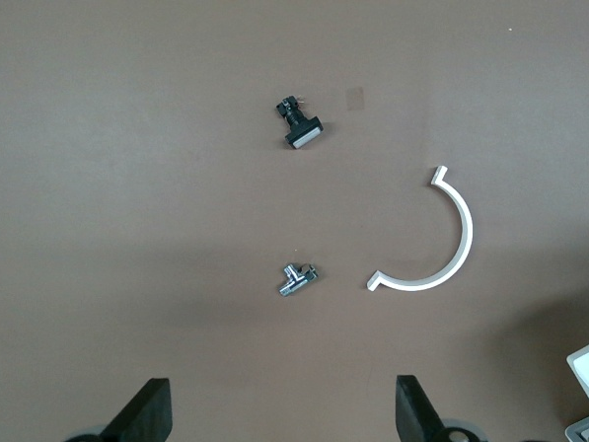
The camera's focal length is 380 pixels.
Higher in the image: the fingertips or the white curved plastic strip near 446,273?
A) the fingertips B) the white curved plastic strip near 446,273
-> B) the white curved plastic strip near 446,273
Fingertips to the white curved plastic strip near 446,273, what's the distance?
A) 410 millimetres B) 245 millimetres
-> A) 410 millimetres
